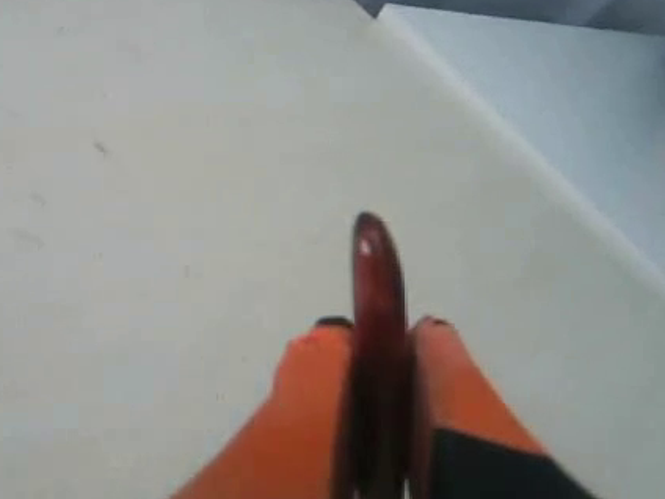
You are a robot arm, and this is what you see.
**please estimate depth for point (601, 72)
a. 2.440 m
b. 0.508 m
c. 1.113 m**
c. 1.113 m

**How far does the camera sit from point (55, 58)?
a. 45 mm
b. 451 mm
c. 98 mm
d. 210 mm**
b. 451 mm

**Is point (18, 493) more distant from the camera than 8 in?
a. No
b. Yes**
b. Yes

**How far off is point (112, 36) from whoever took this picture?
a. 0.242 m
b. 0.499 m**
b. 0.499 m

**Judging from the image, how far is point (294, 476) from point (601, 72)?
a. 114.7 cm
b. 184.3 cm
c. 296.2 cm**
a. 114.7 cm

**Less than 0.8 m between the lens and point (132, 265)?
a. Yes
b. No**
a. Yes

